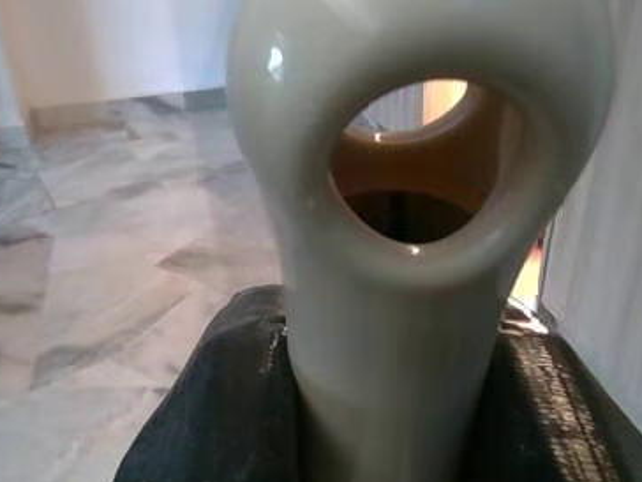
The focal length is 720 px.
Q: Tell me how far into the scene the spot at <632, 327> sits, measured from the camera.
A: 102.6 centimeters
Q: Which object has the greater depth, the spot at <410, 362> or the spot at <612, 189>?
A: the spot at <612, 189>
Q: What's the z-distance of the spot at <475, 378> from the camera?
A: 6.9 centimeters
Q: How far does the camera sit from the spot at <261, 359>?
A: 7.1 centimeters
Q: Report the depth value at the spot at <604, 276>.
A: 108.1 centimeters
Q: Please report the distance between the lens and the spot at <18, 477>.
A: 107.2 centimeters
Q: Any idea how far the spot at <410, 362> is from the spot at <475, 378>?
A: 0.8 centimeters
